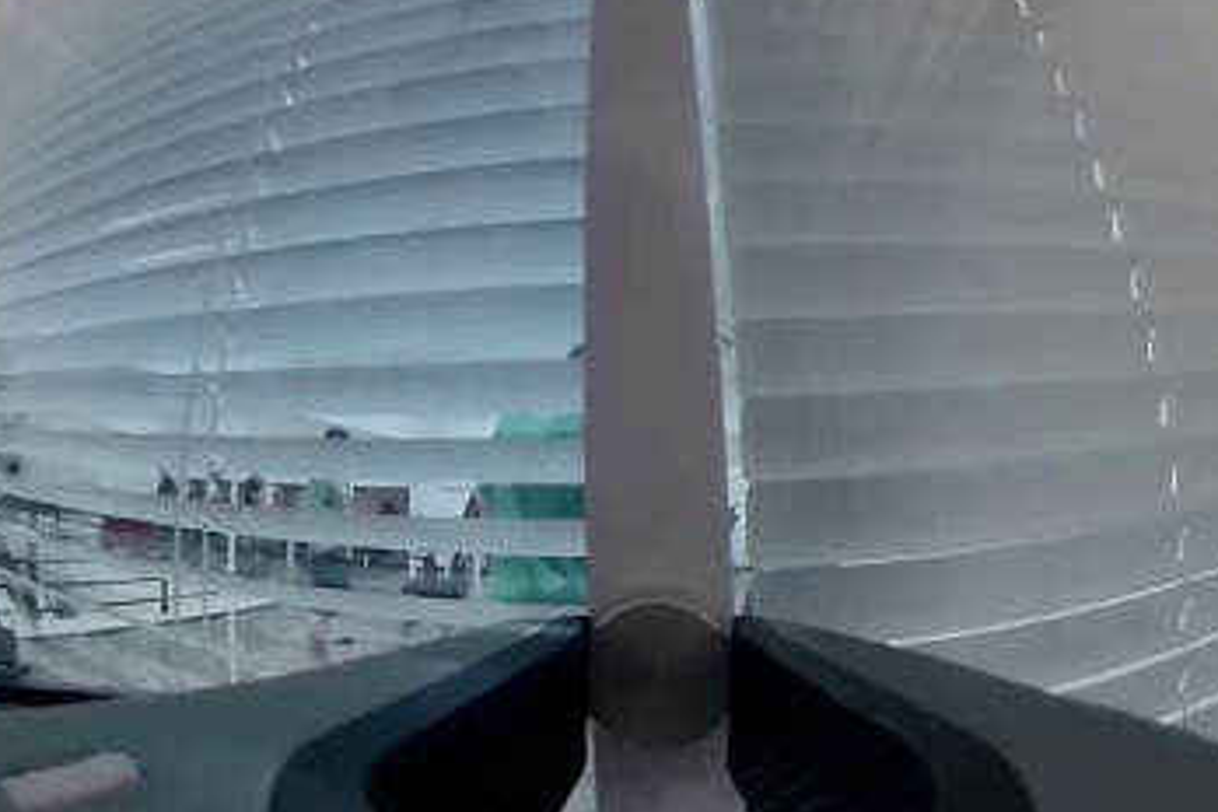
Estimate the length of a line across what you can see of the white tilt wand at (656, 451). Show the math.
Real span: about 2.7 cm
Edge pixels: (586, 454), (726, 450)
Apparent span = sqrt((726 - 586)^2 + (454 - 450)^2) = 140 px
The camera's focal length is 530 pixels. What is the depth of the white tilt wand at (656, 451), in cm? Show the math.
Depth = focal length * real span / apparent span = 530 * 2.7 / 140 = 10.2 cm
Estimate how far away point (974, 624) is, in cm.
13.2
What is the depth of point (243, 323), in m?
0.173
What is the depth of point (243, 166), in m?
0.195
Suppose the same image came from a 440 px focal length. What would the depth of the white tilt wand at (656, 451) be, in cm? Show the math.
Depth = focal length * real span / apparent span = 440 * 2.7 / 140 = 8.5 cm
